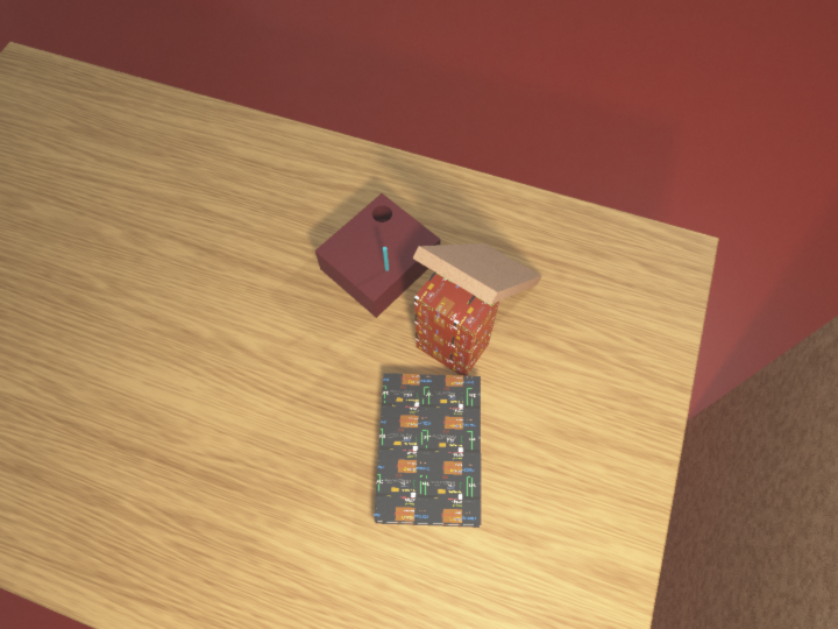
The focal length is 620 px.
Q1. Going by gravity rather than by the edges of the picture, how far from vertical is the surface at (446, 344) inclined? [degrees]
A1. around 0°

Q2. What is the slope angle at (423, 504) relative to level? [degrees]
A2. around 0°

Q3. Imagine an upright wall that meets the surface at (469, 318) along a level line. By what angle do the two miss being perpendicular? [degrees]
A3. around 0°

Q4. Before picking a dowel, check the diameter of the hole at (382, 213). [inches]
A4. around 1.1 inches

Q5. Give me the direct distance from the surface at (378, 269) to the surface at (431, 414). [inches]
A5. around 7.6 inches

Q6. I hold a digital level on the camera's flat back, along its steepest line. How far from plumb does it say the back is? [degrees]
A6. around 65°

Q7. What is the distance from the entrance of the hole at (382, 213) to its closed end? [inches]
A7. around 1.3 inches

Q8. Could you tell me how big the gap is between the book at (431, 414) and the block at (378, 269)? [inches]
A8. around 3.4 inches

